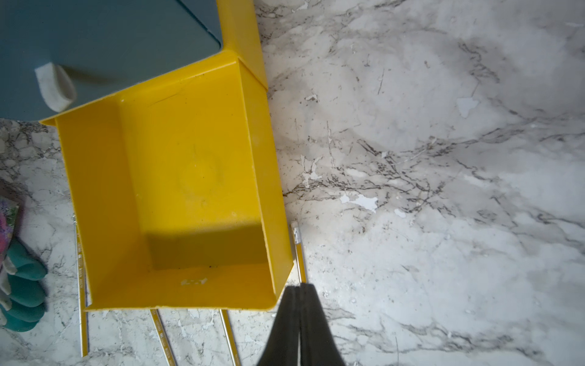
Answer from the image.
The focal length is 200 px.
Question: which is nearer, pixel (464, 25) or pixel (116, 174)
Answer: pixel (464, 25)

Question: depth from camera for pixel (246, 58)
Answer: 148 millimetres

Question: For this image, determine the depth of pixel (388, 28).
Answer: 176 millimetres

Question: Pixel (222, 153) is how far from pixel (116, 174)?
Answer: 124 millimetres

Question: What distance is pixel (299, 211) from the camera at?
Answer: 202 millimetres

Question: How far back from the lens is pixel (222, 153)?
Answer: 214 millimetres

